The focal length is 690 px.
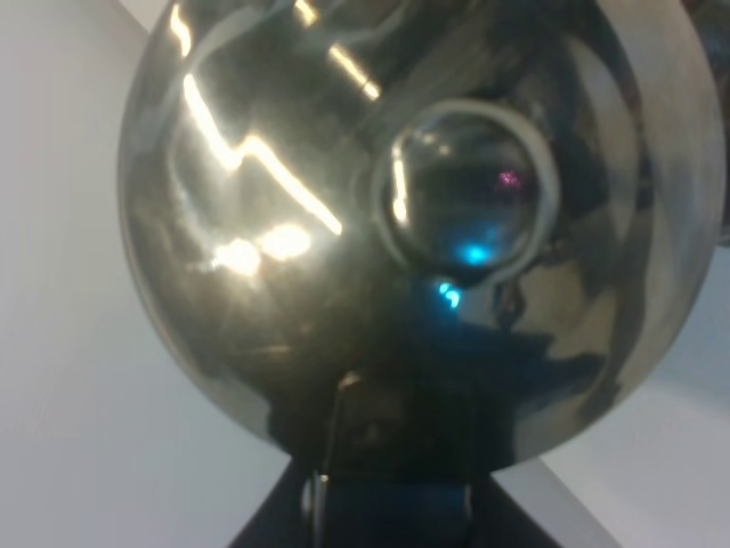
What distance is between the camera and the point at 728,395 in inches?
9.99
